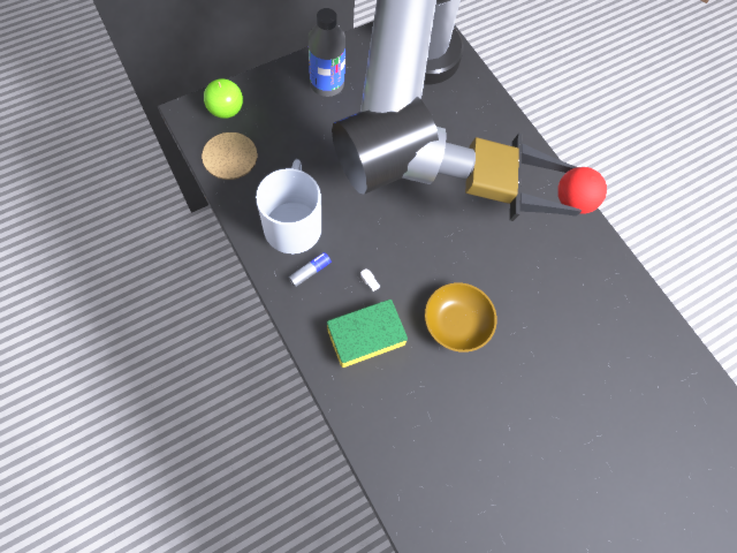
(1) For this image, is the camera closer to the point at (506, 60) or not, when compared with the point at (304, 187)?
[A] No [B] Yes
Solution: [A]
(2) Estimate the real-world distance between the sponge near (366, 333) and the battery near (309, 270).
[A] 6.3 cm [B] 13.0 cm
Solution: [B]
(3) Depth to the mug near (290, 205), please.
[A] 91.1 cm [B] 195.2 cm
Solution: [A]
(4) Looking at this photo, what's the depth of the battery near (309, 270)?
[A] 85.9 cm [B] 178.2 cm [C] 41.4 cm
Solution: [A]
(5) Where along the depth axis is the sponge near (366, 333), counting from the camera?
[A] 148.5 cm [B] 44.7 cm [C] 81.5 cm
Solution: [C]
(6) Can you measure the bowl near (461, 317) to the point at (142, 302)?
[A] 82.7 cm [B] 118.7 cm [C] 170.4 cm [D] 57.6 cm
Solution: [B]
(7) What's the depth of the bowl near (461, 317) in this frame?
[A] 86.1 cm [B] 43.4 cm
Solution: [A]
